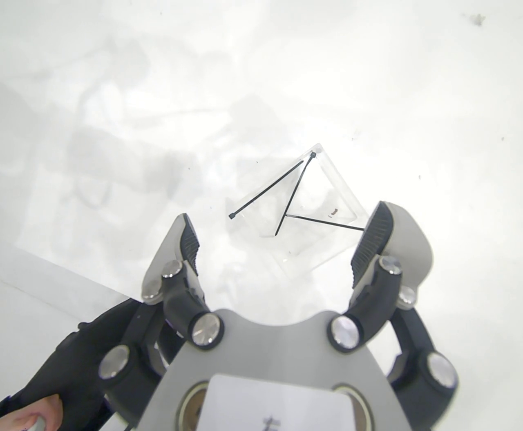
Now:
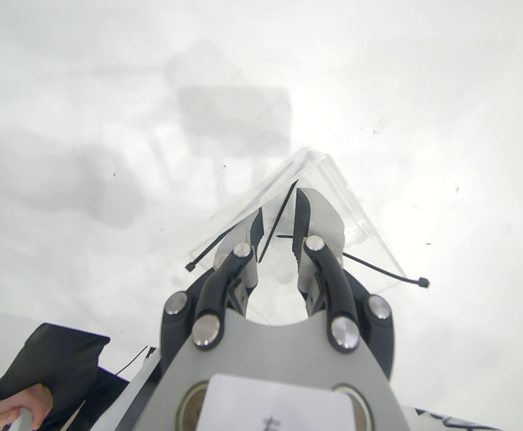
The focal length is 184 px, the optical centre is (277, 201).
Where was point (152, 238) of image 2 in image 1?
[202, 214]
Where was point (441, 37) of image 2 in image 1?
[386, 87]
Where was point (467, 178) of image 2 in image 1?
[425, 171]
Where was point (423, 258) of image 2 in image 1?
hidden
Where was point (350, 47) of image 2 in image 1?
[333, 94]
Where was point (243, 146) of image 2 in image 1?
[270, 150]
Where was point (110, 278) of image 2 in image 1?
hidden
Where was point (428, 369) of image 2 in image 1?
hidden
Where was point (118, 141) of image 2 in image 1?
[196, 147]
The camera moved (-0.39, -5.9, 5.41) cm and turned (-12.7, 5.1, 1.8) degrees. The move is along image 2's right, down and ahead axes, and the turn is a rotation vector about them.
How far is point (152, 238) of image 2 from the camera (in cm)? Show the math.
In image 1: (202, 214)
Lens distortion: small
Without the rotation = (202, 214) rotated by (12.7, -5.1, -1.8) degrees = (181, 175)
Parallax in y = 175 − 238 = -63 px
Pixels from centre = 175 − 201 = -26 px
Depth = (focal length × move down − pixels from centre × move ahead) / parallax = (184 × (-5.9) − (-26) × 5.41) / (-63) = (-1085.6 − (-140.66)) / (-63) = -944.94 / (-63) = 15.0 cm
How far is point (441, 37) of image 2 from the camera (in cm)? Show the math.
In image 1: (386, 87)
Lens distortion: small
Without the rotation = (386, 87) rotated by (12.7, -5.1, -1.8) degrees = (378, 25)
Parallax in x = 378 − 441 = -63 px
Pixels from centre = 378 − 277 = 101 px
Depth = (focal length × move right − pixels from centre × move ahead) / parallax = (184 × (-0.39) − 101 × 5.41) / (-63) = (-71.76 − 546.41) / (-63) = -618.17 / (-63) = 9.8 cm
